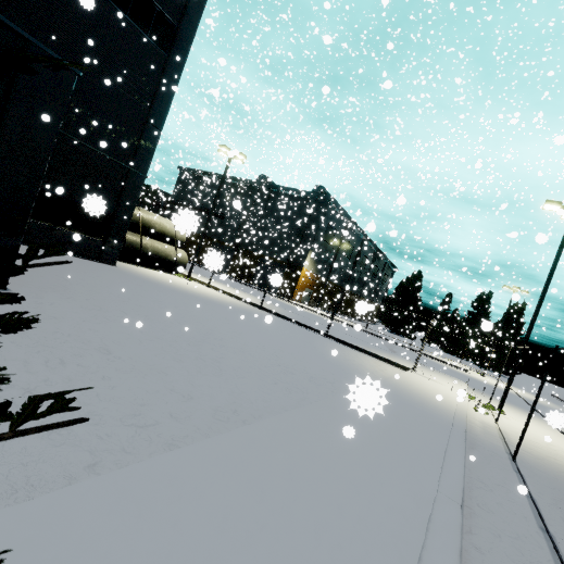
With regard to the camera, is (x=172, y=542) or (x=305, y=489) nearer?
(x=172, y=542)

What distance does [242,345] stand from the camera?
1078 cm

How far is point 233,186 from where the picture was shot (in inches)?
2308

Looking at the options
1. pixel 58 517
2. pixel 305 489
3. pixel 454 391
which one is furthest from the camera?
pixel 454 391

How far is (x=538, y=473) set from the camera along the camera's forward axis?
8.39 metres

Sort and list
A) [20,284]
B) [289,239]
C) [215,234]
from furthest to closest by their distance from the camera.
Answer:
[215,234] → [289,239] → [20,284]

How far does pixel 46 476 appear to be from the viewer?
293 cm

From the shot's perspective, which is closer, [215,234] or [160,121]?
[160,121]

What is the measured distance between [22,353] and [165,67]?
17563mm

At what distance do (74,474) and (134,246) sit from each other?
68.5ft

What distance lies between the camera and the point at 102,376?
521 cm

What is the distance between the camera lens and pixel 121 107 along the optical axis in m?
16.7

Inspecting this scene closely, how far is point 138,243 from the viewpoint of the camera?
22441 mm

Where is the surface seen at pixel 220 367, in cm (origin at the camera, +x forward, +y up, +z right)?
(769, -192, -138)

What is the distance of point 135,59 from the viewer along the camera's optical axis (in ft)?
54.6

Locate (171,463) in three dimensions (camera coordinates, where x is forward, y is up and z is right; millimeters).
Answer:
(3452, -1832, -1118)

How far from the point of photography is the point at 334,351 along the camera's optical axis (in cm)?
922

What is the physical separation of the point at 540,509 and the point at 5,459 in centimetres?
814

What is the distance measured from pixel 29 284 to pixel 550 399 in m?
52.4

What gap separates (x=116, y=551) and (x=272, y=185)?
2129 inches

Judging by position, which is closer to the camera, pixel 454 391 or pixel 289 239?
pixel 454 391

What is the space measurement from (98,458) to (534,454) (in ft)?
39.0

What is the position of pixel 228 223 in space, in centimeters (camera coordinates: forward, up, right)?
(5771, 962, -883)
